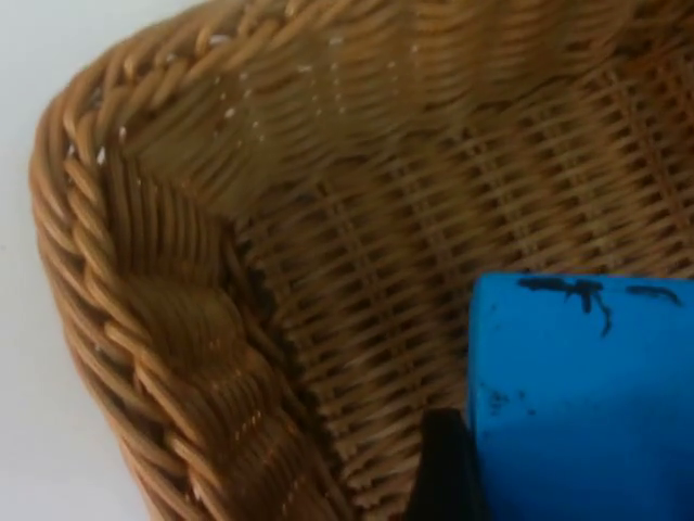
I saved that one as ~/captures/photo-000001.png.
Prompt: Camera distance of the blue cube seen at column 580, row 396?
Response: 106 mm

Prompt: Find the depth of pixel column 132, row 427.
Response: 127 mm

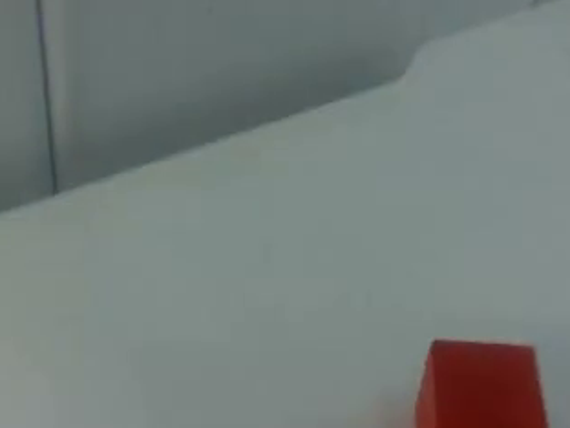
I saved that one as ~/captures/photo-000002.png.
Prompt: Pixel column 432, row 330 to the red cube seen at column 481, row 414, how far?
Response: 114 mm

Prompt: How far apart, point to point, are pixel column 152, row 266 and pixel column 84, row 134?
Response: 112 mm

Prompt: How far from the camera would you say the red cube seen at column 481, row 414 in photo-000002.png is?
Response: 502 mm

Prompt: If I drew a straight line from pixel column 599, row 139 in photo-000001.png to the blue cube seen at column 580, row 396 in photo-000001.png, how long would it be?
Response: 120 mm

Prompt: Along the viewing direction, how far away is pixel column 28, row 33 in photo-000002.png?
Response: 631 mm

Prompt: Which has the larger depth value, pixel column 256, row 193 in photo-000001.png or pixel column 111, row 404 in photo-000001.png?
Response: pixel column 256, row 193 in photo-000001.png

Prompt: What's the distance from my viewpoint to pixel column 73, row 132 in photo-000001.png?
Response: 131 mm

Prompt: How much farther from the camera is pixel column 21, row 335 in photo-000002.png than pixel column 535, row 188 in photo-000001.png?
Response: 392 mm

